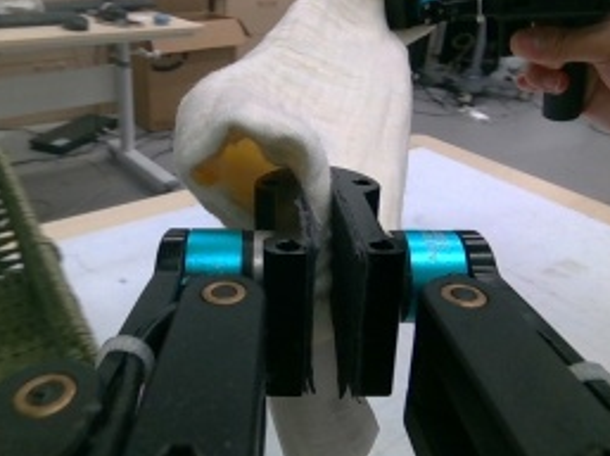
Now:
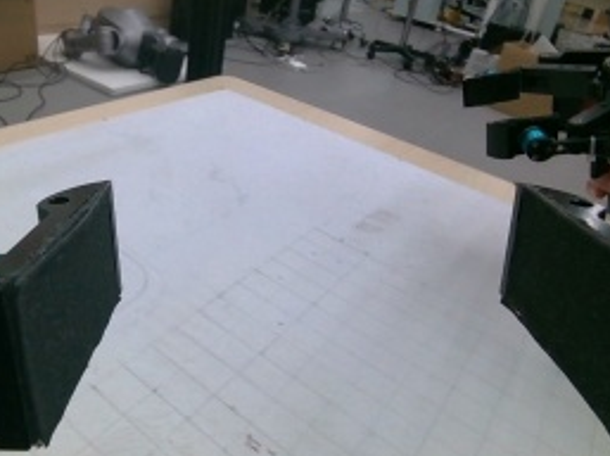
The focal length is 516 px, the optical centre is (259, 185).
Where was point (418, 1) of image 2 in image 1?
out of view
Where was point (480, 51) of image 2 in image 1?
out of view
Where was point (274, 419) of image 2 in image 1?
hidden
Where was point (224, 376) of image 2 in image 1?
hidden
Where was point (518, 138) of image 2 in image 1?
moved
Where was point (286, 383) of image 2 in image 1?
hidden
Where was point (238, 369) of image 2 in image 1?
hidden
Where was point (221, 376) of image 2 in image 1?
hidden
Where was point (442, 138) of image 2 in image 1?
out of view
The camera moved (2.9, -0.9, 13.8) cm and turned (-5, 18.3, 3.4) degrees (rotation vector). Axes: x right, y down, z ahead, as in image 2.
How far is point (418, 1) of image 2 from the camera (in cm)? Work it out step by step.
Match in image 1: out of view, so can't triangulate
Estimated depth ≈ 408.4 cm
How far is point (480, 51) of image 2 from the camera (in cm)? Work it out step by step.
Match in image 1: out of view, so can't triangulate
Estimated depth ≈ 350.7 cm
